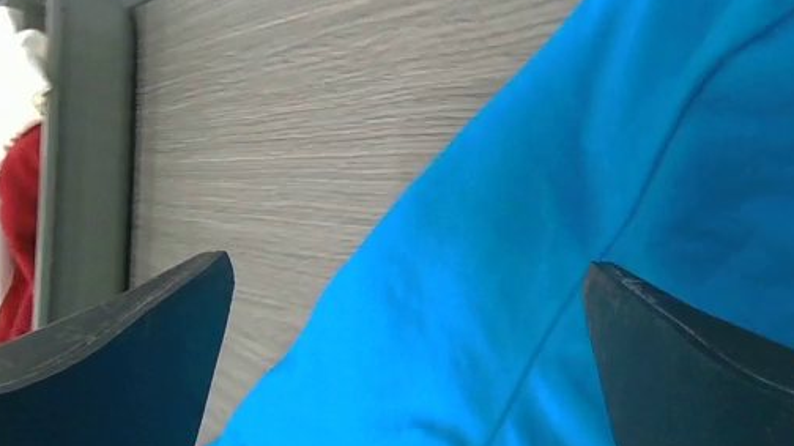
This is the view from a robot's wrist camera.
[INFO] the blue cloth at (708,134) approach depth from the jaw tips: 0.03 metres.
[INFO] L/R of the blue cloth w.r.t. gripper: Right.
